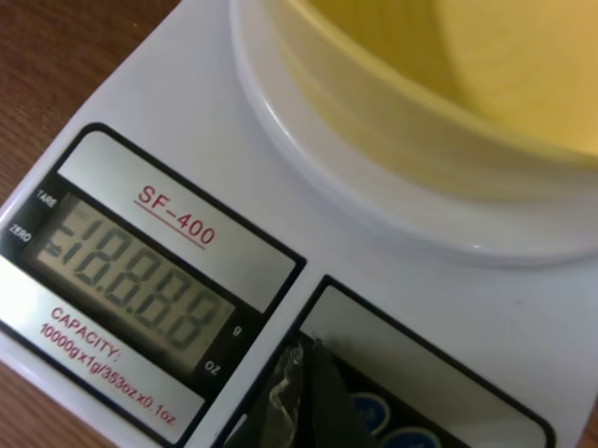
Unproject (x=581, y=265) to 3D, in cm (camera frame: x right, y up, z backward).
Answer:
(7.5, -1.1, -10.4)

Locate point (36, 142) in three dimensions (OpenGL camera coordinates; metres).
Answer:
(-0.082, 0.026, -0.129)

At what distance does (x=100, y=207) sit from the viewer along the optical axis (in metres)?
0.105

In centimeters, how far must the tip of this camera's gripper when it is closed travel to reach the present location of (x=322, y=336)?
0.8

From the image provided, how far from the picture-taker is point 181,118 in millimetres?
109

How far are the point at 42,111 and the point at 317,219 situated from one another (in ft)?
0.321

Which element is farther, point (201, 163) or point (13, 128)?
point (13, 128)

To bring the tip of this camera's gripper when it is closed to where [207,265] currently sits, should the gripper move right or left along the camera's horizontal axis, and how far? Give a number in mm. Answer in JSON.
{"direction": "left", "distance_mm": 26}

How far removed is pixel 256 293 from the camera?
10.1 centimetres

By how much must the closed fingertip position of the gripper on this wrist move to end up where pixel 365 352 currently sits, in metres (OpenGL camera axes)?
(0.013, 0.002, -0.003)

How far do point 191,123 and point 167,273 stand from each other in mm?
40

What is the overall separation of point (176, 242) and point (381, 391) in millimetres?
63

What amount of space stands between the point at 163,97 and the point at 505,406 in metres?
0.118

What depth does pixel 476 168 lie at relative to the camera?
0.086 metres

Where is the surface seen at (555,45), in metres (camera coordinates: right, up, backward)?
(0.065, 0.045, -0.099)

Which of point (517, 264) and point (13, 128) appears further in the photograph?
point (13, 128)

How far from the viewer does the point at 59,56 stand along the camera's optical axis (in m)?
0.137

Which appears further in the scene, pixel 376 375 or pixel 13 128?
pixel 13 128

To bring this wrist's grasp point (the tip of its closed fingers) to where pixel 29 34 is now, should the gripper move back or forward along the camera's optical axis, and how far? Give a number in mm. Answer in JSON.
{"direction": "forward", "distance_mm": 44}

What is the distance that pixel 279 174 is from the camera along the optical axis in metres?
0.106

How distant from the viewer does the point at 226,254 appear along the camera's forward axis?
0.102 metres

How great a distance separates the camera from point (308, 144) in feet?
0.310

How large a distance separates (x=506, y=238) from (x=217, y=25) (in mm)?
97

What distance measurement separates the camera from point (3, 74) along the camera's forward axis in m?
0.135

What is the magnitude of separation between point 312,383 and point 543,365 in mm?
64
